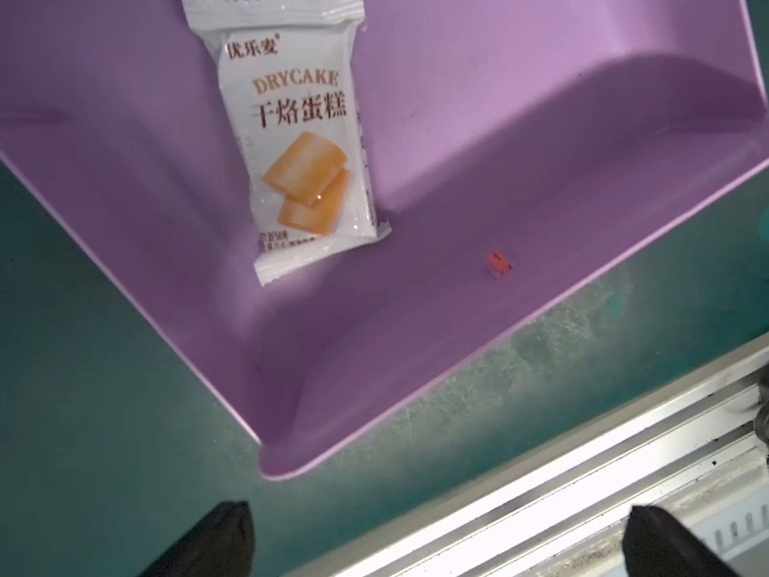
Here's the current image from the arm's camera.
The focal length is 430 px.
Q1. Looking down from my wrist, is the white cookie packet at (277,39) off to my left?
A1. yes

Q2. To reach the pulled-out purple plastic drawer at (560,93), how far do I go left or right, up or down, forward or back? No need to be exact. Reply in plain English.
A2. To land the fingertips on the pulled-out purple plastic drawer, translate the gripper 5 centimeters to the right, 8 centimeters up and 12 centimeters forward.

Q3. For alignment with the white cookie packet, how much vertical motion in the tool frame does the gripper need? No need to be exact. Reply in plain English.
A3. Aligning the fingers with the white cookie packet, as seen in the wrist camera, takes a vertical move of 9 centimeters up.

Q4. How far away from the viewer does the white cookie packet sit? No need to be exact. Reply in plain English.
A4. From the lens, the white cookie packet is about 14 centimeters away.

